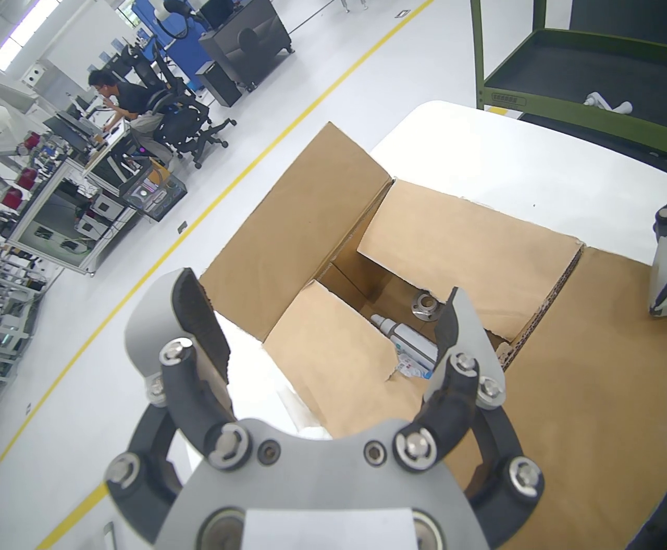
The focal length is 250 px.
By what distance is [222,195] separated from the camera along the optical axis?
7.213 feet

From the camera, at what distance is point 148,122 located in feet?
8.478

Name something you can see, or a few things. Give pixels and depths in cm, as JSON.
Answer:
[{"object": "metal flange", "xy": [424, 303], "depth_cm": 40.1}]

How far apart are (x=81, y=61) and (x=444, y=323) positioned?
672.9 cm

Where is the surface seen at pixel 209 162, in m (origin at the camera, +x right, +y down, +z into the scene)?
(-1.224, -1.225, 2.619)

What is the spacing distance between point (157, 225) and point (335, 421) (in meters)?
3.002

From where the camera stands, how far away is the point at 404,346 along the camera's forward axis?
13.60 inches

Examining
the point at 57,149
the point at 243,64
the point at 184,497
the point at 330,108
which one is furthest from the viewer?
the point at 243,64

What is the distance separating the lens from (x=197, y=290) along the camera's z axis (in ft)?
0.352

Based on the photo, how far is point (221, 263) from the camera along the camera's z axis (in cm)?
33.2

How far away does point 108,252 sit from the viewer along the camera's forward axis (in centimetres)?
290.9

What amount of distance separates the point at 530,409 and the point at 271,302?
299 mm

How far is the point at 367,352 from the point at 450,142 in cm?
52.1

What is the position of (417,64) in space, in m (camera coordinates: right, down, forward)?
(0.698, -1.596, 1.778)

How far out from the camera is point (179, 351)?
3.16 inches

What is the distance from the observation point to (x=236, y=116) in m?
2.856

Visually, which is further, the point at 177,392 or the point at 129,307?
the point at 129,307
